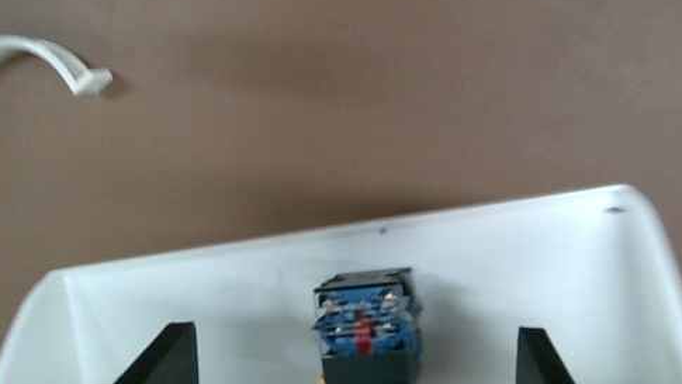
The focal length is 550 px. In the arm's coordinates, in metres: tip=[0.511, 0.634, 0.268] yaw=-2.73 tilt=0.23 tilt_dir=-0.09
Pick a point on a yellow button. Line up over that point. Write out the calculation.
Yellow button: pixel (367, 339)
Spot straight below the gripper: (387, 299)
Offset right in the image ~ -0.006 m
Offset up in the image ~ -0.014 m
Image right, in the arm's axes = (cos(yaw), sin(yaw)) = (cos(-2.73), sin(-2.73)) = (-0.916, -0.400)
Image up, in the arm's axes = (-sin(yaw), cos(yaw)) = (0.400, -0.916)
Move = offset right * image right + offset up * image up = -0.006 * (-0.916, -0.400) + (-0.014) * (0.400, -0.916) = (0.000, 0.015) m
Target = tip + move = (0.511, 0.634) + (0.000, 0.015) = (0.511, 0.649) m
Distance to move = sqrt(0.000**2 + 0.015**2) = 0.015 m
Lined up already (within 0.02 m)? 0.015 < 0.02, so yes
